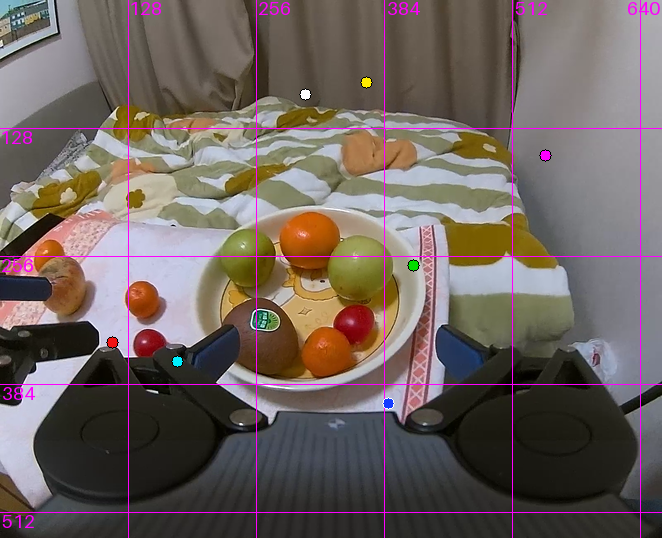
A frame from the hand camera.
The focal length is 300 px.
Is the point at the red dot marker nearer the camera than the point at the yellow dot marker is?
Yes
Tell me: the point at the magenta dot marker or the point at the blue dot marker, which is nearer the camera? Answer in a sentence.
Of the point at the magenta dot marker and the point at the blue dot marker, nearest the camera position is the point at the blue dot marker.
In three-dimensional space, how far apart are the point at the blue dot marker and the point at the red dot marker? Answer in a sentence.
The point at the blue dot marker and the point at the red dot marker are 0.270 m apart.
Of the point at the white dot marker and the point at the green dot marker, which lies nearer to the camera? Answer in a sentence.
From the camera's viewpoint, the closer of the point at the white dot marker and the point at the green dot marker is the point at the green dot marker.
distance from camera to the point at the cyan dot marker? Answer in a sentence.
The point at the cyan dot marker is at a depth of 0.078 m.
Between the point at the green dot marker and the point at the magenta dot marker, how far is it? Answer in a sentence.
In the real scene, the point at the magenta dot marker and the point at the green dot marker are separated by 0.846 m, point to point.
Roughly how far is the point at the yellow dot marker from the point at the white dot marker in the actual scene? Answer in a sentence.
Measured in 3D, the distance from the point at the yellow dot marker to the point at the white dot marker is 0.294 m.
